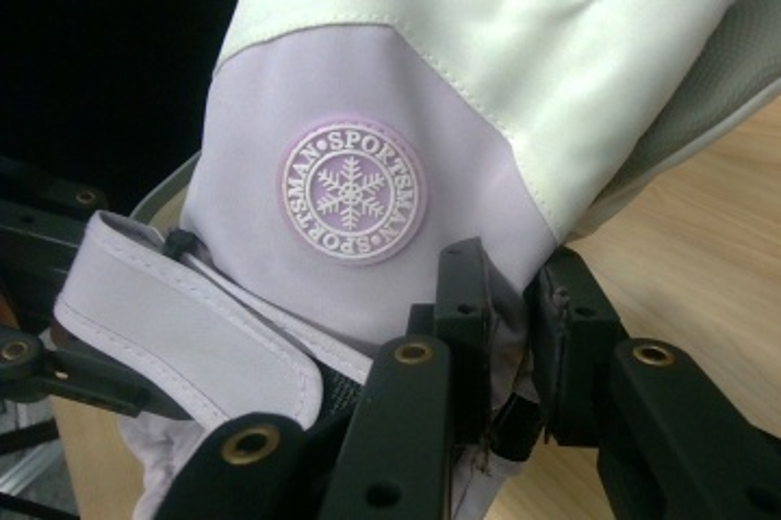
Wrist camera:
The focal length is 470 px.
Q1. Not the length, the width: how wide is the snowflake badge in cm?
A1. 2.8 cm.

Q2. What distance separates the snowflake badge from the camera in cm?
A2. 9.6 cm.

